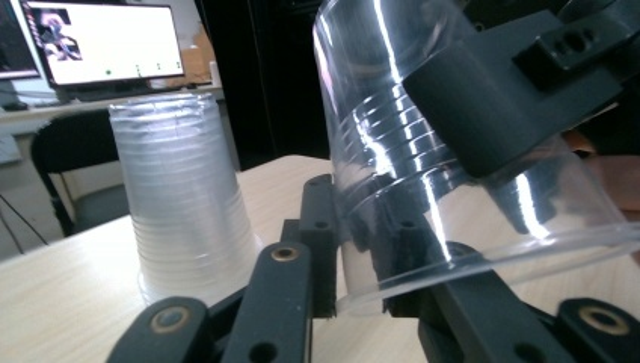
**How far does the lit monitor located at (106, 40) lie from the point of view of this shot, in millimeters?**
Roughly 1385 millimeters from the viewpoint.

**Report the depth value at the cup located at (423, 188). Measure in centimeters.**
7.3 centimeters from the camera.

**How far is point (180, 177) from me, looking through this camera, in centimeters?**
About 15.3 centimeters.

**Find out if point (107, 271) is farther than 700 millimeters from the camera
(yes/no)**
no

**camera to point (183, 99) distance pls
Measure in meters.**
Estimated at 0.157 meters.

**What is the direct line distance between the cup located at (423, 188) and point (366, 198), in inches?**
Approximately 0.6 inches.

